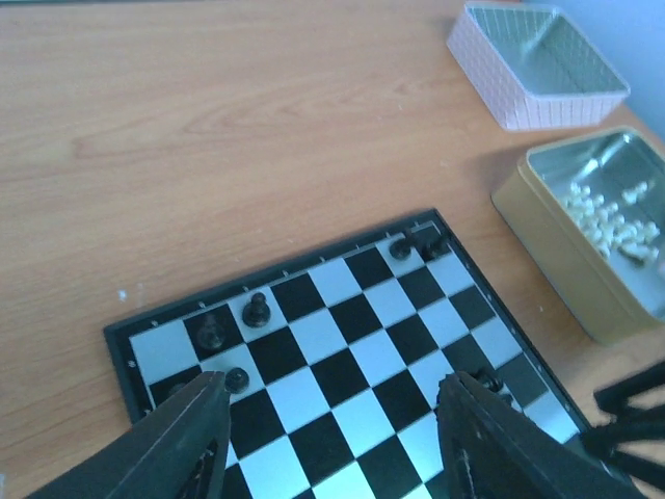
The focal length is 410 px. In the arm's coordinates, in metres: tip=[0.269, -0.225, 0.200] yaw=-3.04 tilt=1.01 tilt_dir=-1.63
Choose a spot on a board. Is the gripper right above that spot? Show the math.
Board: pixel (334, 418)
Spot straight below the gripper: (263, 461)
Gap right in the picture ~ 0.042 m
Gap up in the picture ~ 0.026 m
Picture right, in the arm's axes = (cos(yaw), sin(yaw)) = (cos(-3.04), sin(-3.04)) = (-0.995, -0.101)
Picture up, in the arm's axes = (-sin(yaw), cos(yaw)) = (0.101, -0.995)
Move = gap right * picture right + gap up * picture up = 0.042 * (-0.995, -0.101) + 0.026 * (0.101, -0.995) = (-0.039, -0.030) m
New position = tip + move = (0.269, -0.225) + (-0.039, -0.030) = (0.230, -0.255) m
Length of the move = sqrt((-0.039)**2 + (-0.030)**2) = 0.049 m
Lined up (within 0.02 m)? 0.049 >= 0.02, so no
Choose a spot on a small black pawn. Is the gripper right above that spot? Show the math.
Small black pawn: pixel (257, 311)
Spot straight below the gripper: (263, 461)
Gap right in the picture ~ -0.013 m
Gap up in the picture ~ 0.086 m
Picture right, in the arm's axes = (cos(yaw), sin(yaw)) = (cos(-3.04), sin(-3.04)) = (-0.995, -0.101)
Picture up, in the arm's axes = (-sin(yaw), cos(yaw)) = (0.101, -0.995)
Move = gap right * picture right + gap up * picture up = -0.013 * (-0.995, -0.101) + 0.086 * (0.101, -0.995) = (0.022, -0.084) m
New position = tip + move = (0.269, -0.225) + (0.022, -0.084) = (0.291, -0.309) m
Length of the move = sqrt(0.022**2 + (-0.084)**2) = 0.087 m
Lined up (within 0.02 m)? 0.087 >= 0.02, so no
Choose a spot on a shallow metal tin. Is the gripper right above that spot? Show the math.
Shallow metal tin: pixel (615, 295)
Spot straight below the gripper: (263, 461)
Gap right in the picture ~ 0.269 m
Gap up in the picture ~ 0.122 m
Picture right, in the arm's axes = (cos(yaw), sin(yaw)) = (cos(-3.04), sin(-3.04)) = (-0.995, -0.101)
Picture up, in the arm's axes = (-sin(yaw), cos(yaw)) = (0.101, -0.995)
Move = gap right * picture right + gap up * picture up = 0.269 * (-0.995, -0.101) + 0.122 * (0.101, -0.995) = (-0.255, -0.149) m
New position = tip + move = (0.269, -0.225) + (-0.255, -0.149) = (0.014, -0.374) m
Length of the move = sqrt((-0.255)**2 + (-0.149)**2) = 0.295 m
Lined up (within 0.02 m)? 0.295 >= 0.02, so no
